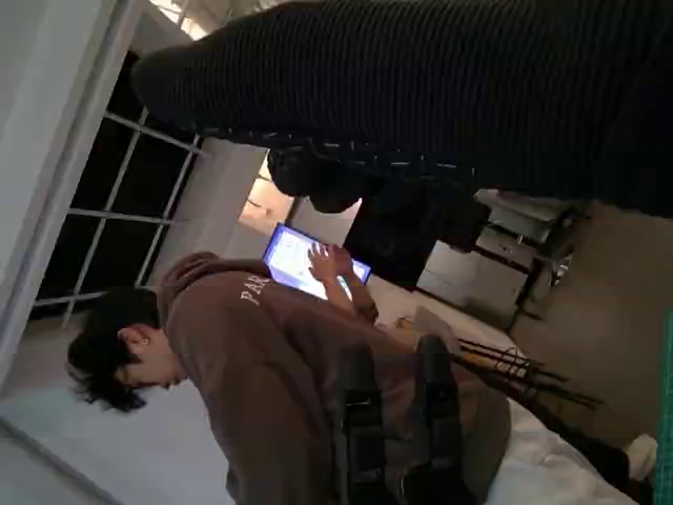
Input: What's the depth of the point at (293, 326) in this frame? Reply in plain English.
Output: The camera depth at the point at (293, 326) is 566 millimeters.
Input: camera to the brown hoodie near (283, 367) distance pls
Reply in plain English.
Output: The camera depth at the brown hoodie near (283, 367) is 514 millimeters.
